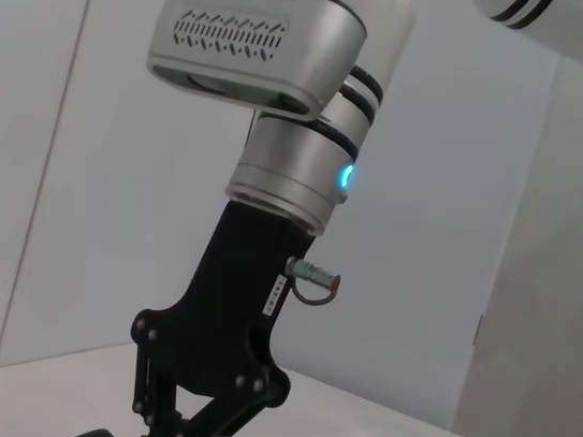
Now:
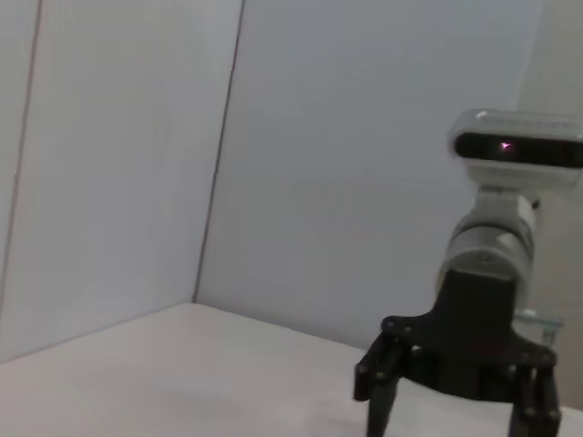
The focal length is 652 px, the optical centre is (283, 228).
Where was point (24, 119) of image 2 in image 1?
[56, 131]
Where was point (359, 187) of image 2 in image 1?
[369, 234]
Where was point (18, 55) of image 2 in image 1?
[59, 70]
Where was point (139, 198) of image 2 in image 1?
[154, 221]
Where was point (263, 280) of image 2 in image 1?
hidden
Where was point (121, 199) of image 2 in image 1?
[137, 220]
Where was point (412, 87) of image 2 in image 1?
[429, 142]
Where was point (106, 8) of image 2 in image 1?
[146, 37]
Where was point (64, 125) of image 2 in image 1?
[93, 141]
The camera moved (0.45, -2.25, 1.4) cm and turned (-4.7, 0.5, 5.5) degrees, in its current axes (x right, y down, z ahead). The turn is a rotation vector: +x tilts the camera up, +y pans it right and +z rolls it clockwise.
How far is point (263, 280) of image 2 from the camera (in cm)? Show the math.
In image 1: hidden, so can't triangulate
Depth by eye ≈ 97.5 cm
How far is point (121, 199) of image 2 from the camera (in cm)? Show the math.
In image 1: (137, 220)
Lens distortion: small
With the camera's turn undone = (137, 220) rotated by (4.7, -0.5, -5.5) degrees = (128, 181)
Shift in y = 181 - 199 = -18 px
Pixels from centre = 181 - 228 = -47 px
Depth = (focal length × move down - pixels from centre × move ahead) / shift = (652 × (-2.25) - (-47) × 1.4) / (-18) = (-1467 - (-65.8)) / (-18) = -1401.2 / (-18) = 77.8 cm
